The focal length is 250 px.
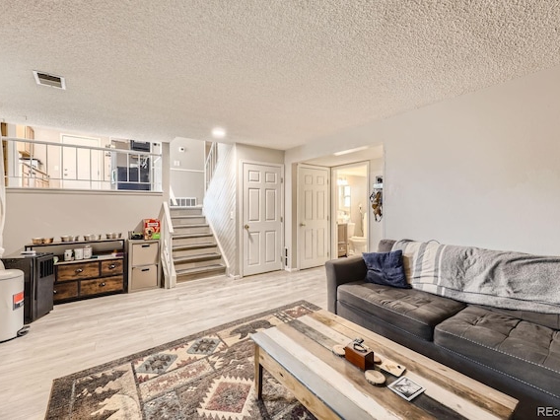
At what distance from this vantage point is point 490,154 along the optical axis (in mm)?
2375

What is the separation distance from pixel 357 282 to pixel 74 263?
3.62m

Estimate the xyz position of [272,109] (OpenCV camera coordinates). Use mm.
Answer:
(-82, -1167, 2970)

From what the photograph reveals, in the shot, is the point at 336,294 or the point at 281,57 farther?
the point at 336,294

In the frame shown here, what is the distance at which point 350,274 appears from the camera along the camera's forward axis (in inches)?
107

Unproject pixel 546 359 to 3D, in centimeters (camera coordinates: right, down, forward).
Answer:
(143, 80, 132)

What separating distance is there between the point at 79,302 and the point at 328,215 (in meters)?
4.39

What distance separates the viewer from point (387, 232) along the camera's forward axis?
322 centimetres

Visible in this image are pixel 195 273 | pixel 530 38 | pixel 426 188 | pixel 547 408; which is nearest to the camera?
pixel 547 408

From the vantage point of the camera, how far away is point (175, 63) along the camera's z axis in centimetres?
202

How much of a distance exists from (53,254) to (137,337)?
179 cm

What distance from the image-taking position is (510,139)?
2.26 metres

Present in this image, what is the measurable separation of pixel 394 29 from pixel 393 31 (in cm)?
2

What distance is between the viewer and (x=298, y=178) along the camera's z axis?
5016 millimetres

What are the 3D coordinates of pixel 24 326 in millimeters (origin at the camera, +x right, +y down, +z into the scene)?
(-2603, 1191, 2657)

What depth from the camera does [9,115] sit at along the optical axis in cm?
320

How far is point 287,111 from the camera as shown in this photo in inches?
119

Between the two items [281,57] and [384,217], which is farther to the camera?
[384,217]

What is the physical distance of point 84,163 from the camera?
637 cm

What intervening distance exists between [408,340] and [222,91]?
2737 millimetres

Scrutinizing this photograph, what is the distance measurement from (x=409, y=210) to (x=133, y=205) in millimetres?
4080

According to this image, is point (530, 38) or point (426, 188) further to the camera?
point (426, 188)

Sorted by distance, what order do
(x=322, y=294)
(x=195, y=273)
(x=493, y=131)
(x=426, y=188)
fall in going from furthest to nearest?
(x=195, y=273)
(x=322, y=294)
(x=426, y=188)
(x=493, y=131)
